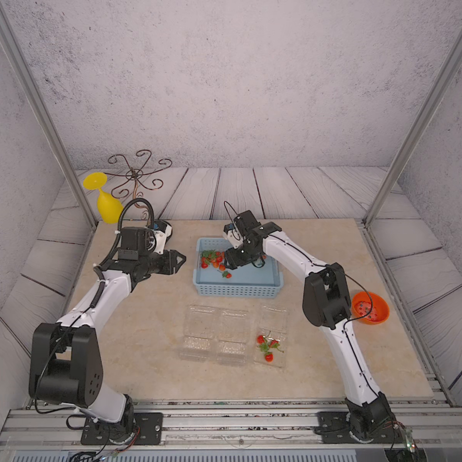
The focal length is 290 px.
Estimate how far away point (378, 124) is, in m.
0.95
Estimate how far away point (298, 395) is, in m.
0.80
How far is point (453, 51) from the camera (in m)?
0.79
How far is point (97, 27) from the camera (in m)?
0.76
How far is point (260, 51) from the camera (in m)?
0.80
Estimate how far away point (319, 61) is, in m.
0.82
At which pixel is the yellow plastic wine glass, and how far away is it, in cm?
(107, 205), 95.4 cm
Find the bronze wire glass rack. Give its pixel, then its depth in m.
(136, 175), 0.939 m
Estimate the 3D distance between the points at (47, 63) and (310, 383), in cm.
116.6
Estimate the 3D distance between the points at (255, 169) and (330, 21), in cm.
47.6
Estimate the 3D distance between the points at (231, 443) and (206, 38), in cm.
105.5
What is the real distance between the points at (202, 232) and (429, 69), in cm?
89.2
